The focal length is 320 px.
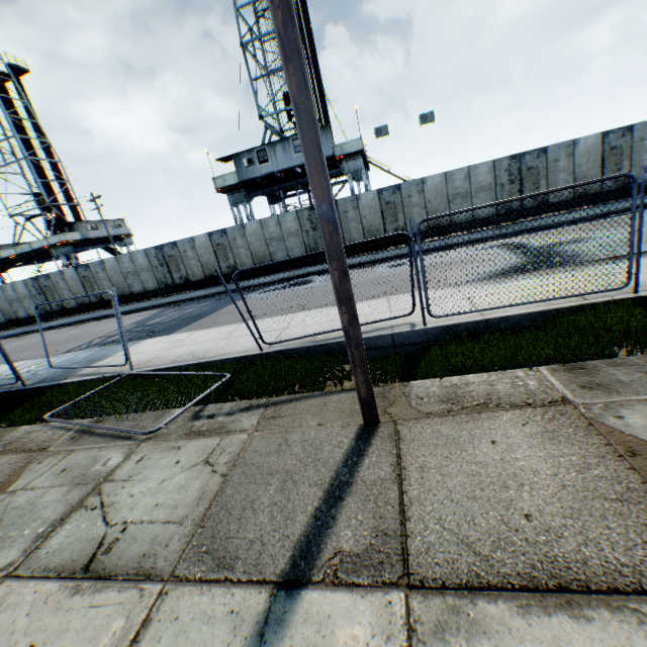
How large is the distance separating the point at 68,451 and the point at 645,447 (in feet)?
25.0

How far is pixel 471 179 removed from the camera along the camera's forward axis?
17.5 meters

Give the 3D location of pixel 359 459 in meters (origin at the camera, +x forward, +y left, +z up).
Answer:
(3.66, -0.41, -1.54)

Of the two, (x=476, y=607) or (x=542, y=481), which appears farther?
(x=542, y=481)

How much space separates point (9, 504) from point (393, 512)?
16.8 ft

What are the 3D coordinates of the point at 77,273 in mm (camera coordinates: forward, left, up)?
(23641, 17989, 3657)

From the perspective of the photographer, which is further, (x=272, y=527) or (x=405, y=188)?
(x=405, y=188)

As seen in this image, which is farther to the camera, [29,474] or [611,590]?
[29,474]

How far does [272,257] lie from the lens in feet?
68.2

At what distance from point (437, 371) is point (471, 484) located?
2.32m

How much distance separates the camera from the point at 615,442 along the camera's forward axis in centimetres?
310

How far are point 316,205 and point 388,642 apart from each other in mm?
3537

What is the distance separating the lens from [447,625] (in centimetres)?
210

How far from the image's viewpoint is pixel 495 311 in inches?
265

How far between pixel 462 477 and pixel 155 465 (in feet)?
12.8

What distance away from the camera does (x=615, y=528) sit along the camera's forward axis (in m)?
2.40

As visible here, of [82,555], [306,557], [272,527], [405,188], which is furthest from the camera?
[405,188]

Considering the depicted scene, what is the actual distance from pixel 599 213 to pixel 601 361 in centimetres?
1443

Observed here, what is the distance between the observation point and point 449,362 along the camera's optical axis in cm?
546

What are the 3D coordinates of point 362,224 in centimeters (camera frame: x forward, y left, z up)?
(1919, -231, 585)

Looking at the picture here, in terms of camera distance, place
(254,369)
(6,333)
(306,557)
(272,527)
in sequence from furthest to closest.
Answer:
(6,333) → (254,369) → (272,527) → (306,557)

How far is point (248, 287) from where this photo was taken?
1853 centimetres

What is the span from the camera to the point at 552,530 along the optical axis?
8.16 feet
